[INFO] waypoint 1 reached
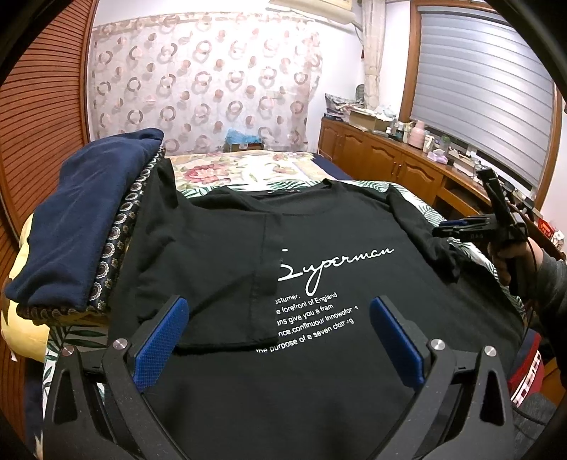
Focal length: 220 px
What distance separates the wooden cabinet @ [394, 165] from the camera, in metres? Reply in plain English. Close to 1.432 metres.
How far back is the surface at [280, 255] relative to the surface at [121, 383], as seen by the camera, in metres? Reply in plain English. Looks like 0.197 metres.
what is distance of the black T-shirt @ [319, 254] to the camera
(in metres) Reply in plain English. Looks like 0.253 metres.
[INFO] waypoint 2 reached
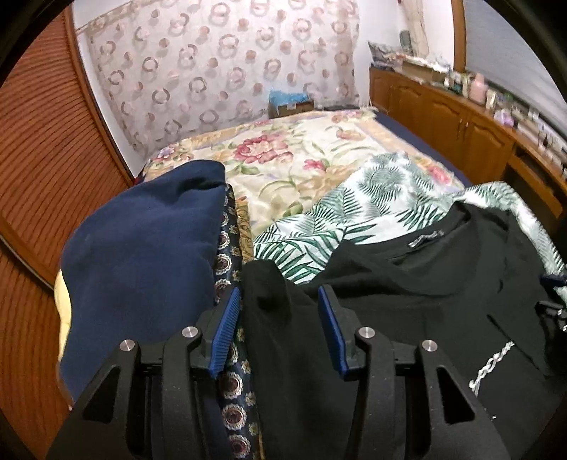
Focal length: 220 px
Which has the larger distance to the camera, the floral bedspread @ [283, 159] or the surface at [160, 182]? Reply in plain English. The floral bedspread @ [283, 159], it's more distant.
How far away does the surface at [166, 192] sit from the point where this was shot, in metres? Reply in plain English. Its depth is about 0.137 metres.
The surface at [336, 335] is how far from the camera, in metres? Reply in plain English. Maybe 0.077 metres.
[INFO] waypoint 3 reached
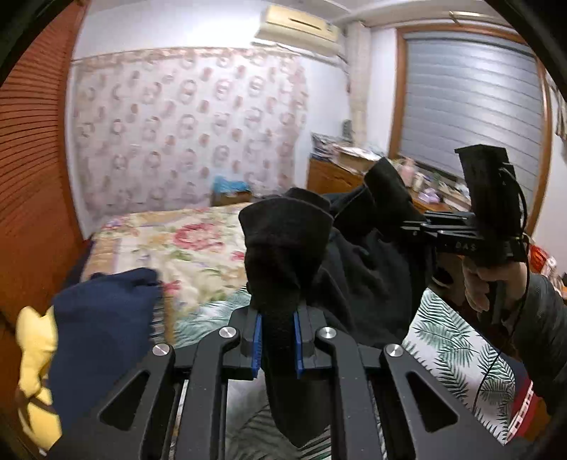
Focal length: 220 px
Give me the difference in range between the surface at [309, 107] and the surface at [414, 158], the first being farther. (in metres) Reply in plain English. That's about 0.358 metres.
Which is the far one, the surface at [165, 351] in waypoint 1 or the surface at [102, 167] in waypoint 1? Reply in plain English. It would be the surface at [102, 167] in waypoint 1.
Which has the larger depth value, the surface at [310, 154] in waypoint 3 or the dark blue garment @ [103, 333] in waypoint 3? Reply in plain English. The surface at [310, 154] in waypoint 3, I'd say.
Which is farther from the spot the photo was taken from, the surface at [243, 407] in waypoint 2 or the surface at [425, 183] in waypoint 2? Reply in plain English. The surface at [425, 183] in waypoint 2 is more distant.
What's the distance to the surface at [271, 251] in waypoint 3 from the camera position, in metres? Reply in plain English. I'd say 0.101 metres.
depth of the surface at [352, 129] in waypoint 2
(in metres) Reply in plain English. Roughly 0.996 metres from the viewpoint.
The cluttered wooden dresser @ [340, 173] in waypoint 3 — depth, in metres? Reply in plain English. Approximately 1.901 metres.
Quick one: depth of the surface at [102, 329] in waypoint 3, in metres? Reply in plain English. It's roughly 0.164 metres from the lens.
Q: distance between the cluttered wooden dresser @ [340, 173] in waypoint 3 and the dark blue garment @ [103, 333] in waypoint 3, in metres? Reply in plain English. 2.024 metres or so.
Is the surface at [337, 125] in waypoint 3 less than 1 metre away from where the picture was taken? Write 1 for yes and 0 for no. 0
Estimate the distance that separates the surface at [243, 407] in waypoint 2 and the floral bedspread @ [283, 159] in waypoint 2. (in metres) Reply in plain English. Somewhere around 0.855 metres.
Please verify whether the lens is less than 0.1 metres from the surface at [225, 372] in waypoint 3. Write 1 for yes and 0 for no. 1
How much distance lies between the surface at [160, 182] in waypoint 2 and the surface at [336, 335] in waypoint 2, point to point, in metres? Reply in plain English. It's about 0.148 metres.
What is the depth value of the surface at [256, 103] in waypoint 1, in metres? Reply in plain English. 1.800 metres.
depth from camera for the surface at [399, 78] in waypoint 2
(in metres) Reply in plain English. Depth: 1.237 metres.
